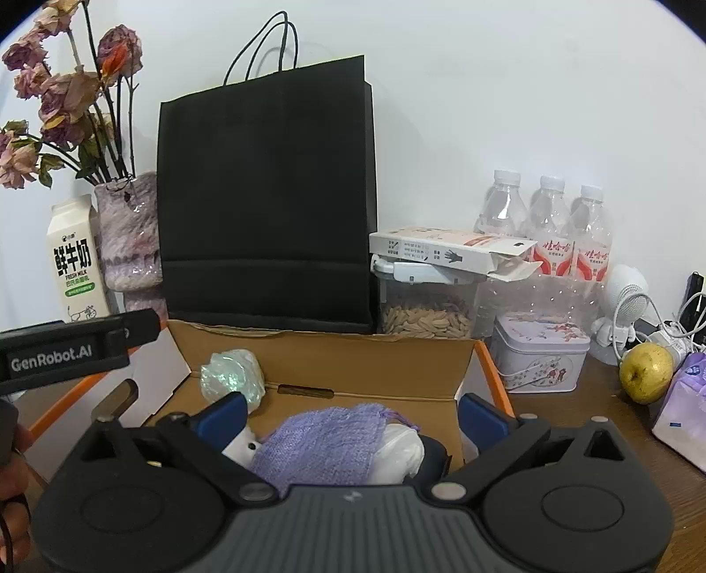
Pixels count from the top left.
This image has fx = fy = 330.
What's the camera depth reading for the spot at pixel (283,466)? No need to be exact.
approx. 175 millimetres
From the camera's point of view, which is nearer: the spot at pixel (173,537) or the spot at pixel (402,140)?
the spot at pixel (173,537)
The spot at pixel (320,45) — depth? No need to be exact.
approx. 315 millimetres
